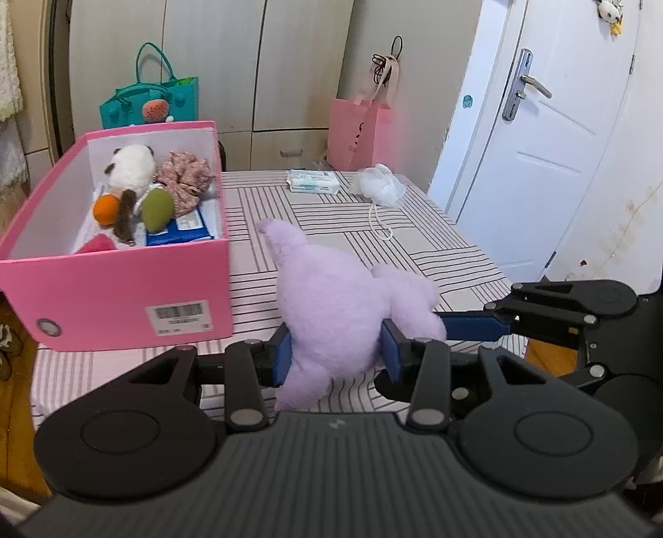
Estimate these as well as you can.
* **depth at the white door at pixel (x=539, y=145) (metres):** 0.801
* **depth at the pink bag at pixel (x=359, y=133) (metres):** 0.966
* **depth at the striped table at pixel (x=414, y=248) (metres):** 0.425
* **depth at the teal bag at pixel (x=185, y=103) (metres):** 0.760
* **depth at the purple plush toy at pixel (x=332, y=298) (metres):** 0.145
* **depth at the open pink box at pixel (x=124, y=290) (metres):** 0.180
